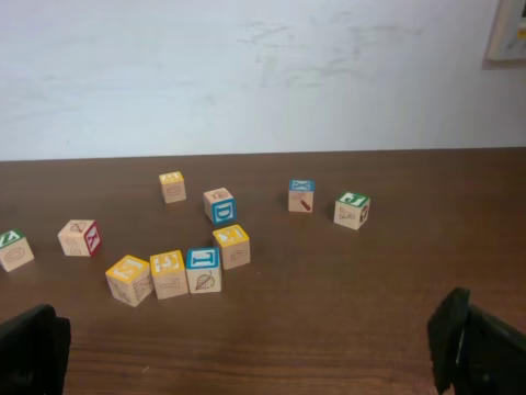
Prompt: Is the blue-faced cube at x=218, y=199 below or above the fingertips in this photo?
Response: above

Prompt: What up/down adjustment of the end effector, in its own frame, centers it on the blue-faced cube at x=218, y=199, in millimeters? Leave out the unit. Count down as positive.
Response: 114

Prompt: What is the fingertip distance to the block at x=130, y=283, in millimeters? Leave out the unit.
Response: 249

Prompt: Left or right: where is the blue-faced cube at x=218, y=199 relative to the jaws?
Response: left

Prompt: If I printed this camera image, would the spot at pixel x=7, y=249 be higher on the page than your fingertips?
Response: yes

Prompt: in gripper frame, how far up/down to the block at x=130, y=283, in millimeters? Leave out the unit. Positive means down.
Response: 134

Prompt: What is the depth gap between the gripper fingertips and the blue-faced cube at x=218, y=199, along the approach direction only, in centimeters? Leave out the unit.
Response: 32.5

